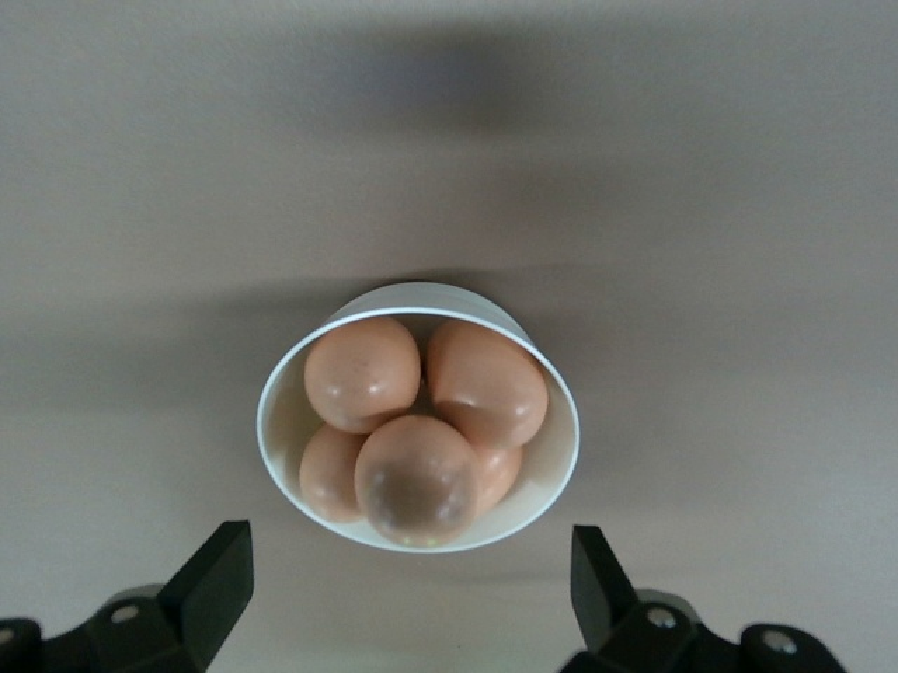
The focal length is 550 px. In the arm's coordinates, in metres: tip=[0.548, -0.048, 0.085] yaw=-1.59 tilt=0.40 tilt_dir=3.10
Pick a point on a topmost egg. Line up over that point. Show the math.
Topmost egg: pixel (414, 480)
Where the gripper would land: (419, 500)
Error right in the picture ≈ -0.001 m
Error up in the picture ≈ 0.006 m
Picture right, in the arm's axes = (cos(yaw), sin(yaw)) = (cos(-1.59), sin(-1.59)) = (-0.019, -1.000)
Picture up, in the arm's axes = (-sin(yaw), cos(yaw)) = (1.000, -0.019)
Move = error right * picture right + error up * picture up = -0.001 * (-0.019, -1.000) + 0.006 * (1.000, -0.019) = (0.006, 0.001) m
New position = tip + move = (0.548, -0.048) + (0.006, 0.001) = (0.554, -0.047) m
Distance to move = sqrt(0.006^2 + 0.001^2) = 0.006 m
Lined up before the move (within 0.02 m)? 0.006 < 0.02, so yes
